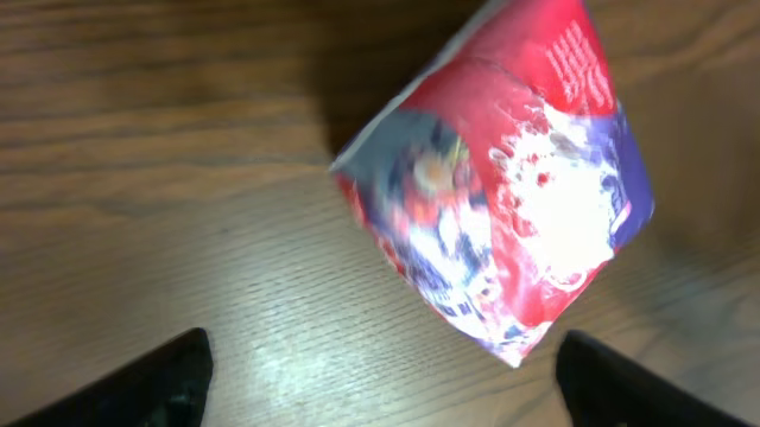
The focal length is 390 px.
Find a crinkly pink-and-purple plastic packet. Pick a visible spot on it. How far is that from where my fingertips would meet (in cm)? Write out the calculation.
Where the fingertips would meet: at (378, 350), depth: about 9.5 cm
Crinkly pink-and-purple plastic packet: at (492, 173), depth: about 13.2 cm
Ahead = object depth - fingertip depth = 13.2 - 9.5 = 3.7 cm
Right of the fingertips: about 3.8 cm
Down from the fingertips: about -4.7 cm
Total distance = sqrt(ahead^2 + right^2 + down^2) = sqrt(3.7^2 + 3.8^2 + (-4.7)^2) = 7.1 cm
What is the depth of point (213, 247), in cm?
18.6
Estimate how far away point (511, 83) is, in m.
0.132
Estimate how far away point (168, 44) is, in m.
0.162
